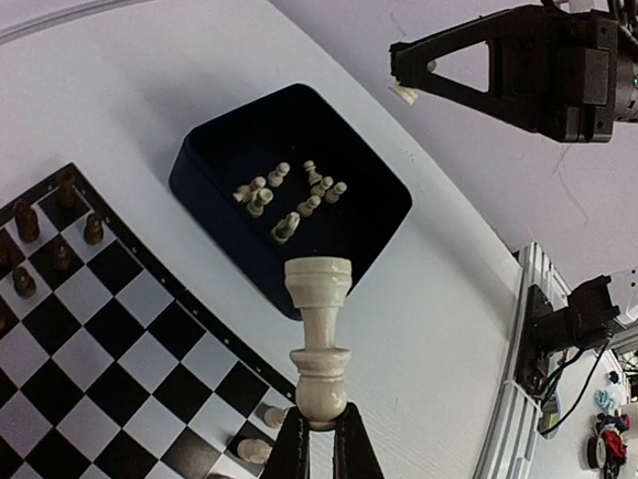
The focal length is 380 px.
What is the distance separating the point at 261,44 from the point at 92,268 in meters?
0.397

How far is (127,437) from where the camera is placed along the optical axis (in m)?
0.197

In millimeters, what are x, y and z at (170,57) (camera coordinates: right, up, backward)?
(-174, 210, -379)

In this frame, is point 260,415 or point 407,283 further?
point 407,283

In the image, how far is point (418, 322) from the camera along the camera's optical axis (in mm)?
404

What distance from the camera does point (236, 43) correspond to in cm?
45.4

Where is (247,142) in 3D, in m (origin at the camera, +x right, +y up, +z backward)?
(-0.076, 0.101, -0.382)

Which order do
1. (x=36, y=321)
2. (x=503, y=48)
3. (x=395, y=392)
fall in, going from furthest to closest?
(x=395, y=392), (x=36, y=321), (x=503, y=48)

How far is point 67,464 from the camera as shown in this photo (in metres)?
0.167

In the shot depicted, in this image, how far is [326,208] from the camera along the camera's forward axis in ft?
1.319

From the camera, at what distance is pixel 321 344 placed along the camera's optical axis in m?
0.086

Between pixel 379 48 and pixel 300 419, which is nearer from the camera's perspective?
pixel 300 419

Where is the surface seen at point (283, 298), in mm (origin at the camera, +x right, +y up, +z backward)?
(-29, -49, -306)

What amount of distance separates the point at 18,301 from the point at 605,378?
97.5 centimetres

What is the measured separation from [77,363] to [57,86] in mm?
263

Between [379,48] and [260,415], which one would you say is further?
[379,48]

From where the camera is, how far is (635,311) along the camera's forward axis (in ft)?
1.148

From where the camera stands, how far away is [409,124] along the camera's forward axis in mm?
597

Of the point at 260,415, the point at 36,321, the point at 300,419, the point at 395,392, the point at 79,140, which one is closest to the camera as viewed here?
the point at 300,419

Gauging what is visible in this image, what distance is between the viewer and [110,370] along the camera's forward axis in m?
0.211

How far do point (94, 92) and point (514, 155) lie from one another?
59.1 cm

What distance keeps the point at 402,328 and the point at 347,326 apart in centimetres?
7.3

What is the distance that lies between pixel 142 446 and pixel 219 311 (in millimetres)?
123
